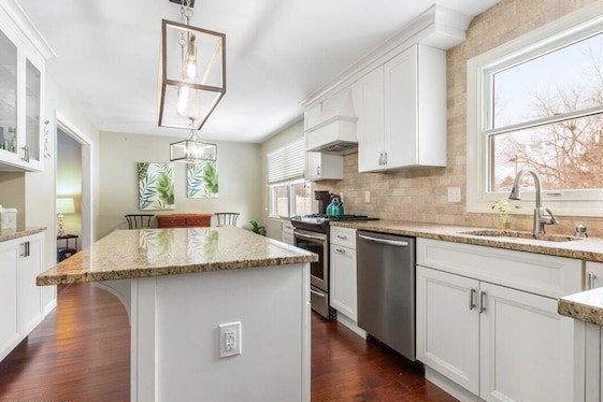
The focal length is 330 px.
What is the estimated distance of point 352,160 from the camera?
391 cm

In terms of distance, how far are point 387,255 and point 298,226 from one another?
1.43m

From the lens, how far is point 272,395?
131cm

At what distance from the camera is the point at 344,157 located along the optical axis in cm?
409

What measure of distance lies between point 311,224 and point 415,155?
123 cm

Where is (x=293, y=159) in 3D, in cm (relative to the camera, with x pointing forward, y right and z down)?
(554, -12, -70)

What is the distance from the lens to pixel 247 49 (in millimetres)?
2899

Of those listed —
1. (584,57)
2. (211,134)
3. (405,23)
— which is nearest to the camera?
(584,57)

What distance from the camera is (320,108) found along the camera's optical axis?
13.0 feet

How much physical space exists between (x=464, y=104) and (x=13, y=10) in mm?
3244

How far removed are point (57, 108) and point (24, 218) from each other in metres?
1.46

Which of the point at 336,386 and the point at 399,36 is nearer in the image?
the point at 336,386

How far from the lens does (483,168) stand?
233 cm

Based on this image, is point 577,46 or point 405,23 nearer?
point 577,46

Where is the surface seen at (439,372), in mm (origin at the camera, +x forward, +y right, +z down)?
(1960, 824, 1025)

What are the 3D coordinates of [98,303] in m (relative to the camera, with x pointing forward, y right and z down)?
(3.57, -2.18, 1.10)

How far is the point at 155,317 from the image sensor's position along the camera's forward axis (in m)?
1.13

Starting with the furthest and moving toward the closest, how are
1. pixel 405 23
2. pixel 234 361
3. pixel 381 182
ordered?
pixel 381 182 → pixel 405 23 → pixel 234 361

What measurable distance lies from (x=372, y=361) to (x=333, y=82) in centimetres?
276

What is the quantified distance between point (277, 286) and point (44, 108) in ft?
10.4

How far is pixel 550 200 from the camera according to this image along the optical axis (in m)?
1.94

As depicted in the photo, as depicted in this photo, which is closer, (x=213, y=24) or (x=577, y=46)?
(x=577, y=46)

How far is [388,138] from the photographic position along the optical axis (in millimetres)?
2828
